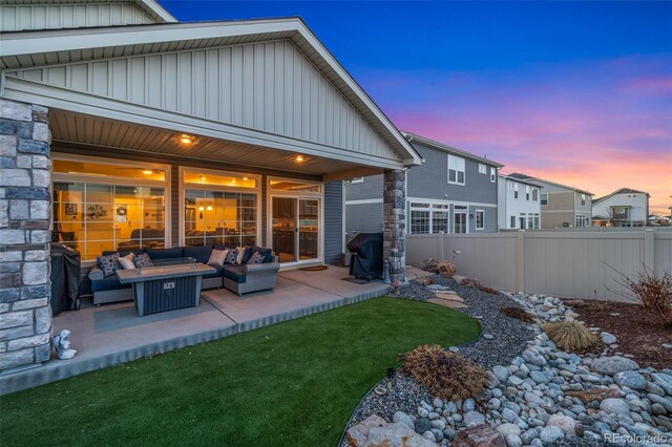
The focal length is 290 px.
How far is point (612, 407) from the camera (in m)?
2.684
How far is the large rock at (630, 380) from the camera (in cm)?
306.1
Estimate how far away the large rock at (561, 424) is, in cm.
247.3
